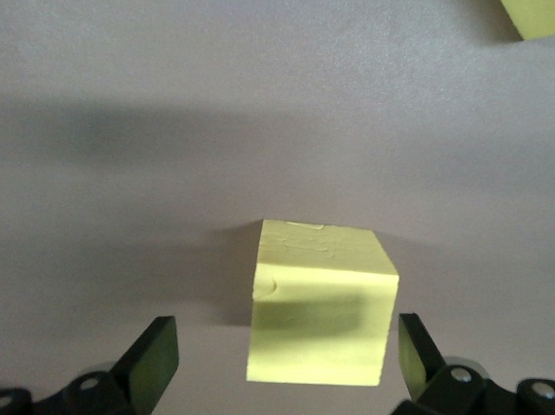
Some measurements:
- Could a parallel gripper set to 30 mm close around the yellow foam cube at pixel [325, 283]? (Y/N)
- N
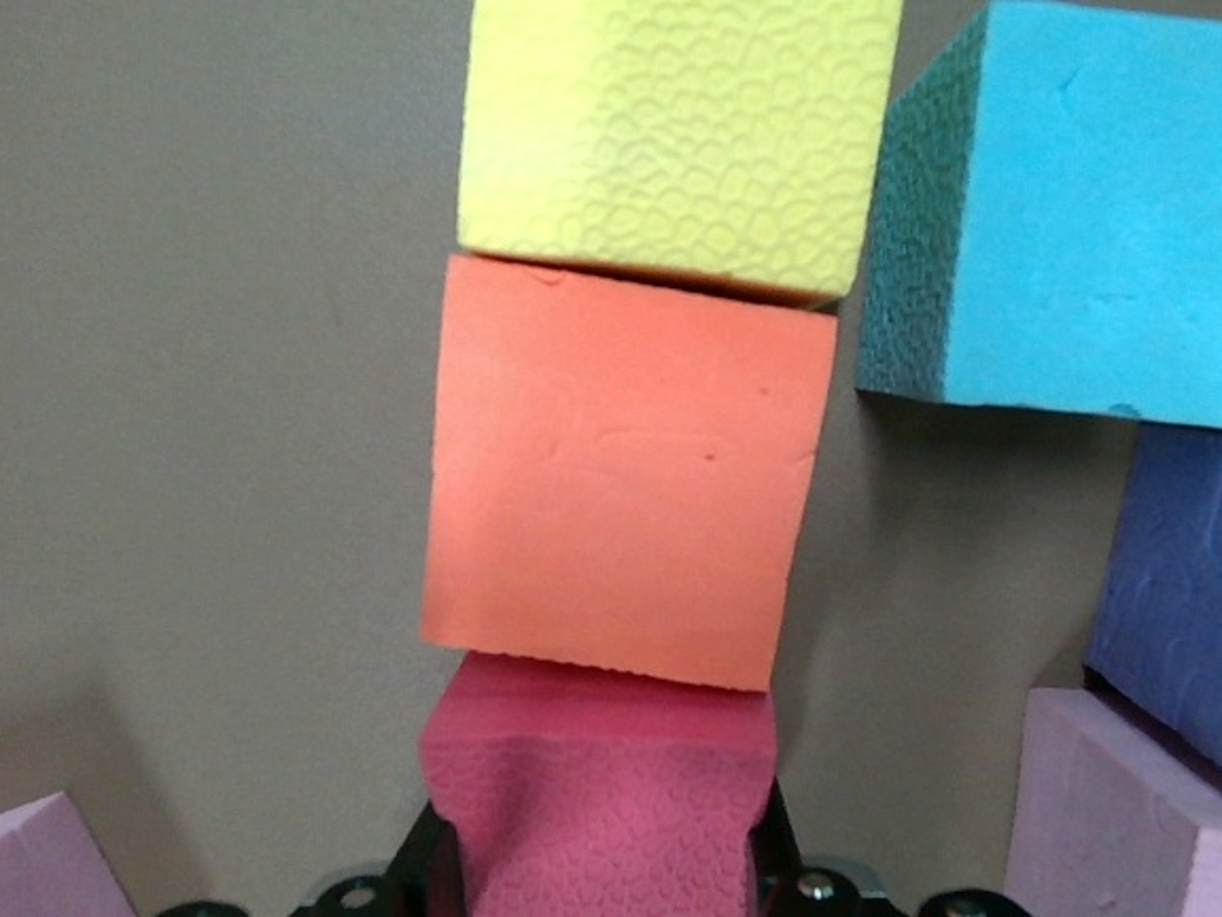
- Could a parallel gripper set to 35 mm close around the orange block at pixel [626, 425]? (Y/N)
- N
